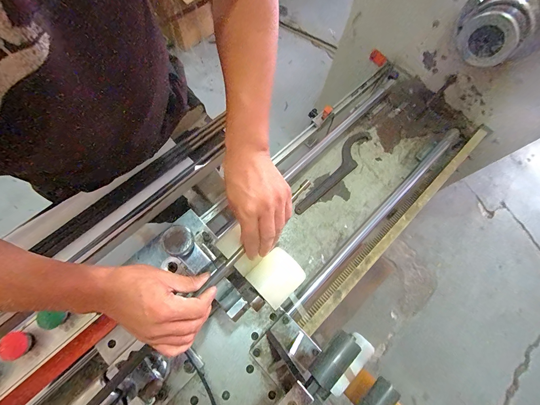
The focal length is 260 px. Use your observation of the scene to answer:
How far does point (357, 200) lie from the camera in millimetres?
714

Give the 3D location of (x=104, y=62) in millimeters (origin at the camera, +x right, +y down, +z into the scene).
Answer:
(-273, -231, 436)

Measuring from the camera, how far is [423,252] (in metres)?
1.37

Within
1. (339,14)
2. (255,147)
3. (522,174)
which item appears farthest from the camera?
(339,14)

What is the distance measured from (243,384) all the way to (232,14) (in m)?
0.59

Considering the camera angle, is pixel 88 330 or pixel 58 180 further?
pixel 88 330

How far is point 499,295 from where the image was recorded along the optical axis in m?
1.31

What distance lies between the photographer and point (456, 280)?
1.32m

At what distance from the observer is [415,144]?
0.78 m

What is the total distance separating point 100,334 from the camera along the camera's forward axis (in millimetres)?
606

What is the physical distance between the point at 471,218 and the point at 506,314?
18.92 inches

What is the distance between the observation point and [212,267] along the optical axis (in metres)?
0.41

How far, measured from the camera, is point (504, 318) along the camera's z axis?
4.140 ft

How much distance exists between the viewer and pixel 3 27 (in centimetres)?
17.5

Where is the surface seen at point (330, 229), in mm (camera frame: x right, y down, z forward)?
(158, 71, 689)

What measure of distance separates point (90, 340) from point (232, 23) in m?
0.69

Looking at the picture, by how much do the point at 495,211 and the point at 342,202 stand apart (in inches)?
49.06

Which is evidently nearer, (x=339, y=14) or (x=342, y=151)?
(x=342, y=151)

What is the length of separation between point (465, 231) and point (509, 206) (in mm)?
282

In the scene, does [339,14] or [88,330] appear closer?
[88,330]

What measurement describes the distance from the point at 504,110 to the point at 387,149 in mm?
317

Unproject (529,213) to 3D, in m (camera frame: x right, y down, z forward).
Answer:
(1.406, 0.061, 1.435)

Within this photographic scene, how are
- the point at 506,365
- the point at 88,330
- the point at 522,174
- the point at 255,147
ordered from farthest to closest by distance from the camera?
the point at 522,174 → the point at 506,365 → the point at 88,330 → the point at 255,147
